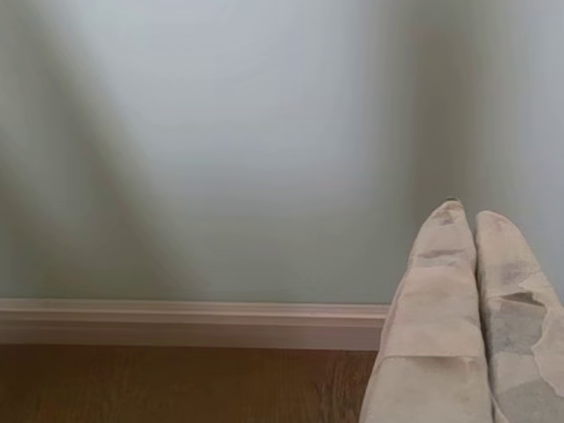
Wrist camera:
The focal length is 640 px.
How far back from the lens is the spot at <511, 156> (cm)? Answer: Depth: 66.3 centimeters.
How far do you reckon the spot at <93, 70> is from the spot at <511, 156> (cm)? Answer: Looks like 42.5 centimeters.
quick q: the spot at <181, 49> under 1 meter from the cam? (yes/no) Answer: Yes
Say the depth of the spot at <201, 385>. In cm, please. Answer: That's 94.4 centimeters.
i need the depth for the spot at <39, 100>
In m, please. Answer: 0.704 meters, roughly.
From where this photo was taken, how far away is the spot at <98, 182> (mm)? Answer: Roughly 784 millimeters.
